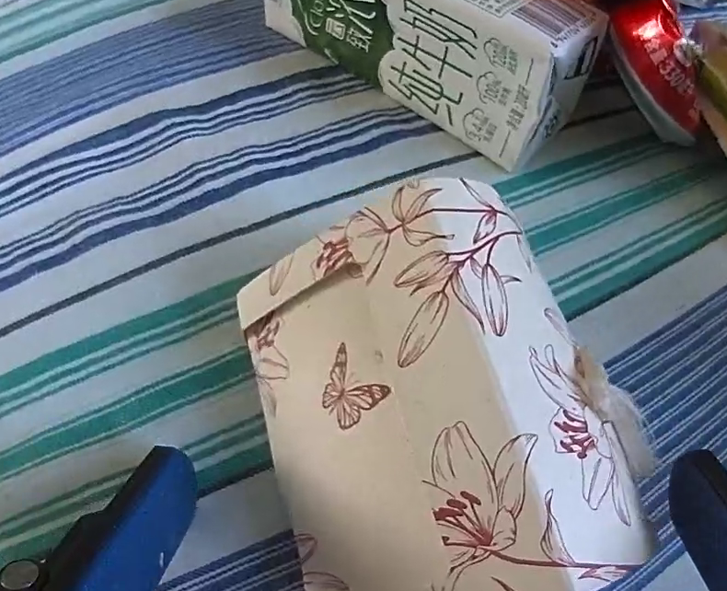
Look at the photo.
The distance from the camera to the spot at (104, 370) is 13 centimeters.
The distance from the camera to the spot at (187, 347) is 13 centimeters.
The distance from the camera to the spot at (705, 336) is 14 centimeters.
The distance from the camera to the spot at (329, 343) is 11 centimeters.
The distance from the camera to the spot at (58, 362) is 13 centimeters.
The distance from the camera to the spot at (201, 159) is 16 centimeters.
